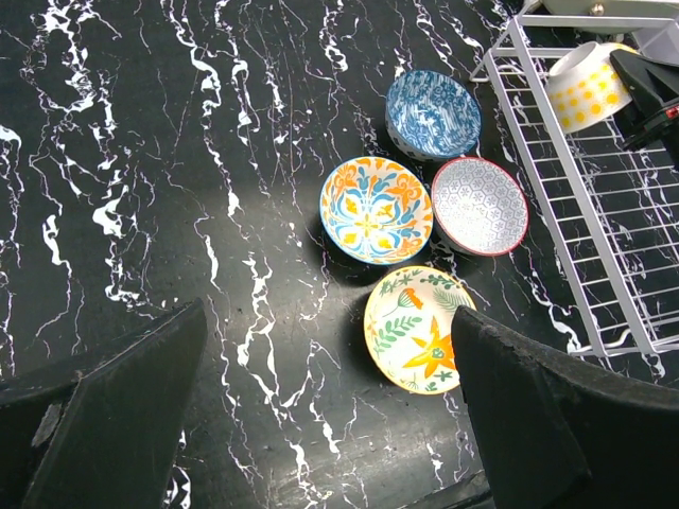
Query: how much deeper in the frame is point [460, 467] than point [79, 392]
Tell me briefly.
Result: By about 13.8 inches.
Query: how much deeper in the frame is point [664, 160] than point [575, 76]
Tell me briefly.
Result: By about 7.2 inches.
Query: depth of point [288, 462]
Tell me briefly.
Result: About 15.2 inches from the camera.
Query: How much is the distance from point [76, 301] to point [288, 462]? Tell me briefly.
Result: 9.8 inches or so.
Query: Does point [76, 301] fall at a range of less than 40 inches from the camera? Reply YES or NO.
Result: YES
